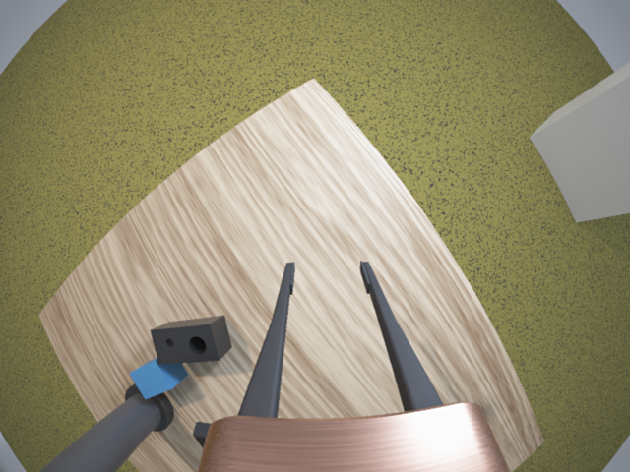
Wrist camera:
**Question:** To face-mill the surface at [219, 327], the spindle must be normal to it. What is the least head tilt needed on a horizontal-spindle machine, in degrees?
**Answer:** 0 degrees

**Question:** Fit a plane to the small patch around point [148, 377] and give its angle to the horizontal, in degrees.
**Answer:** 0 degrees

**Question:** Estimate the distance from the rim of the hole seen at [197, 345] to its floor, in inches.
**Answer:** 1 in

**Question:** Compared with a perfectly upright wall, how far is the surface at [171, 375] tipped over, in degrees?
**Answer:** 1 degree

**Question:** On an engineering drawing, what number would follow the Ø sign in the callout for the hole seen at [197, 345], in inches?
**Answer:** 1 in

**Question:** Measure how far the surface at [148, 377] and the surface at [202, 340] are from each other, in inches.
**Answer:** 4 in

